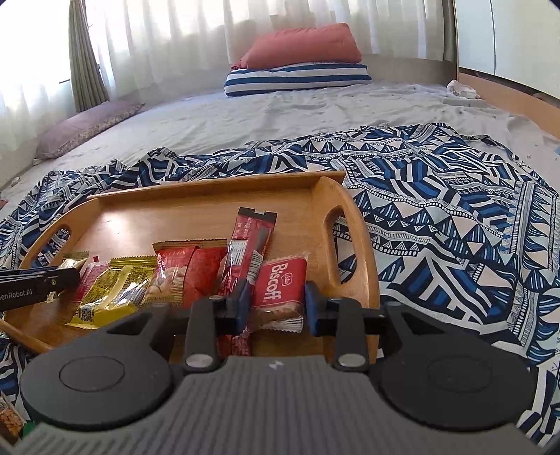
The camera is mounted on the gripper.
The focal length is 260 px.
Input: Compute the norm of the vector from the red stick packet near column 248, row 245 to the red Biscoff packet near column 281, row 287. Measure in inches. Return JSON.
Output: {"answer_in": 3}
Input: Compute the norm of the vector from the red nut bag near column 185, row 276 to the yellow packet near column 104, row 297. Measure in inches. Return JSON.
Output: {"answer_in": 3}
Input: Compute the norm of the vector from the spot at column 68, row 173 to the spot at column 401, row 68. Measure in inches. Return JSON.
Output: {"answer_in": 65}
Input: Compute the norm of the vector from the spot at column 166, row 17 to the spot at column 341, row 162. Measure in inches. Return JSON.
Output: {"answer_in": 61}
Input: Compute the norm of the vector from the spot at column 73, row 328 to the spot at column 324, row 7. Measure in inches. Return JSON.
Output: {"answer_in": 64}
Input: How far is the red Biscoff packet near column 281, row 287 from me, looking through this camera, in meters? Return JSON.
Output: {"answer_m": 0.14}
